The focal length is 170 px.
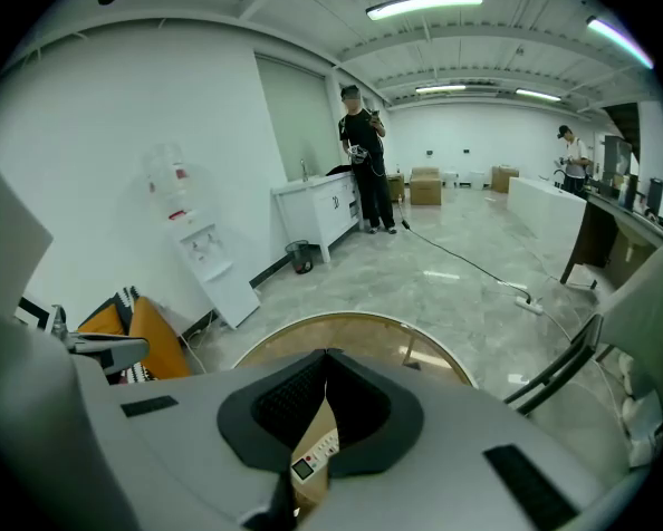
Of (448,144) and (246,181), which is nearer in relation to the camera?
(246,181)

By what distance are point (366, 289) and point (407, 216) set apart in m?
1.762

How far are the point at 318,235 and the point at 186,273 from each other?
1.148 meters

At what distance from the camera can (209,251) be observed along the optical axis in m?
0.914

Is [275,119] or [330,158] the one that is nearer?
[275,119]

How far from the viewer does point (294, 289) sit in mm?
1424

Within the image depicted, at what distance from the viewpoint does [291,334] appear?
0.485 meters

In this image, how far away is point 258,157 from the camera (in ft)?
4.400

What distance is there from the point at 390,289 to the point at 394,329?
797 millimetres

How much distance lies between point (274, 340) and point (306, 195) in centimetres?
124.3

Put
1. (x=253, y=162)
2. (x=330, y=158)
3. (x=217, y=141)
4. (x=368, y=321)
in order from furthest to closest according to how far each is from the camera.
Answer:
(x=330, y=158), (x=253, y=162), (x=217, y=141), (x=368, y=321)

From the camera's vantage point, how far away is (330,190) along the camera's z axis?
1563mm

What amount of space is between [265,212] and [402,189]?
9.302 ft

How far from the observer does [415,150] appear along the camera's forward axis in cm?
419.2

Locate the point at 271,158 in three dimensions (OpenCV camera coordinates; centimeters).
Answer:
(-58.8, -106.1, 146.1)

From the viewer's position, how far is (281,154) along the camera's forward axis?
1662 mm

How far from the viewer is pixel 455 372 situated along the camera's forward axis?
0.284m

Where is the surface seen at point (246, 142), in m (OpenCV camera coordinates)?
(-0.751, -1.098, 1.206)

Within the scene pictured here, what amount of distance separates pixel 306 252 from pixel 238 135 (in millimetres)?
1234

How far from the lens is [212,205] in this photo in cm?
110.8

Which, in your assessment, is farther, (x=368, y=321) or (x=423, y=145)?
(x=423, y=145)

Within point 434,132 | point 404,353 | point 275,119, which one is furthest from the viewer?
point 434,132

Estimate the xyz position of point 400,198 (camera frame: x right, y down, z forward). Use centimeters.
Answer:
(134.4, -132.3, 305.3)
